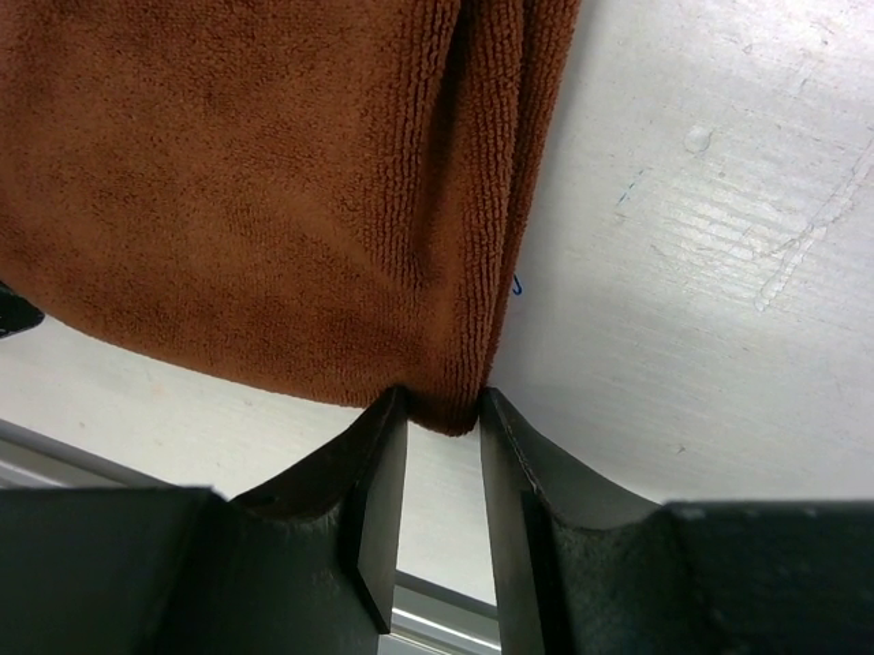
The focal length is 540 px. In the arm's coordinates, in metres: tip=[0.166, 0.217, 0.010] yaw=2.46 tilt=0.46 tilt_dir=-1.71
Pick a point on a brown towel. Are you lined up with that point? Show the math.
Brown towel: pixel (271, 194)
Spot straight below the gripper: (443, 400)
Gap right in the picture ~ -0.038 m
Gap up in the picture ~ 0.057 m
Picture right, in the arm's axes = (cos(yaw), sin(yaw)) = (cos(2.46), sin(2.46)) = (-0.777, 0.630)
Picture up, in the arm's axes = (-sin(yaw), cos(yaw)) = (-0.630, -0.777)
Move = gap right * picture right + gap up * picture up = -0.038 * (-0.777, 0.630) + 0.057 * (-0.630, -0.777) = (-0.006, -0.068) m
New position = tip + move = (0.166, 0.217) + (-0.006, -0.068) = (0.160, 0.149) m
Distance to move = sqrt((-0.006)**2 + (-0.068)**2) = 0.068 m
Lined up (within 0.02 m)? 0.068 >= 0.02, so no
